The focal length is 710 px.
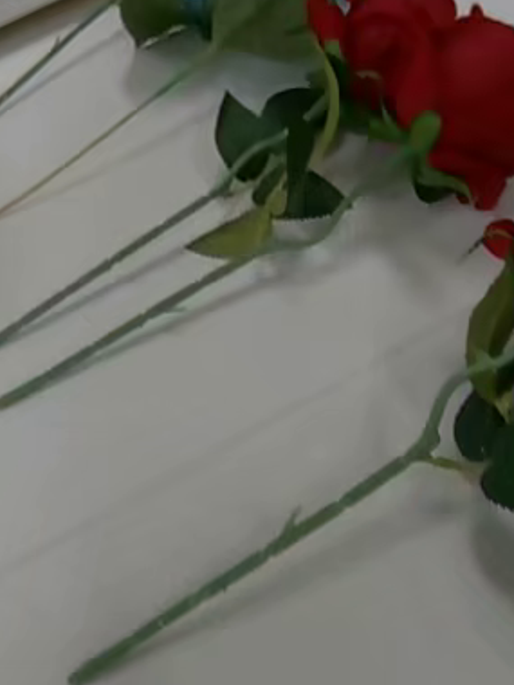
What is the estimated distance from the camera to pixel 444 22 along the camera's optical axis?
371mm

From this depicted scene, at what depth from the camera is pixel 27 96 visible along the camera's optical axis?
1.858 feet

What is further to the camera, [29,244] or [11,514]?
[29,244]

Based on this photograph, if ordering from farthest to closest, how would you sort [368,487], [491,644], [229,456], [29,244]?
[29,244]
[229,456]
[368,487]
[491,644]

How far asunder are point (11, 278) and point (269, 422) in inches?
8.24

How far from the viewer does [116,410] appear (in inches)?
13.85

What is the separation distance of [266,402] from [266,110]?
19.2cm

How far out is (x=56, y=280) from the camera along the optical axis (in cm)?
42.4

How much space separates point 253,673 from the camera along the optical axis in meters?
0.259

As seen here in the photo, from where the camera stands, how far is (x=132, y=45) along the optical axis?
1.852 feet

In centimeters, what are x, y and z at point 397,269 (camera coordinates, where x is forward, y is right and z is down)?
(35.9, 6.8, -3.5)

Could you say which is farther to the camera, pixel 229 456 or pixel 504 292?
pixel 229 456

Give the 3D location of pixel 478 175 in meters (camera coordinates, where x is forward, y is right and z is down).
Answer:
(0.344, 0.101, -0.076)

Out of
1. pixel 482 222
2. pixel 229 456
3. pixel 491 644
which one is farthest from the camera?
pixel 482 222

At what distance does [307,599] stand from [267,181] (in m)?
0.239

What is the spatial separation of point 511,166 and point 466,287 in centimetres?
5.8

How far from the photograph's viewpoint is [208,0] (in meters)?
0.492

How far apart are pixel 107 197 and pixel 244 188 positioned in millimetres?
95

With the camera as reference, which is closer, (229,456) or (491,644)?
(491,644)

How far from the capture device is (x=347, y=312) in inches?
13.83

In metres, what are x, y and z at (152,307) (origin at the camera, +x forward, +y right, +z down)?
(0.386, -0.057, -0.019)

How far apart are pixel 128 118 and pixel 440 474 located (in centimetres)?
34.3

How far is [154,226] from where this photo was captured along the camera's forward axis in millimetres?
429
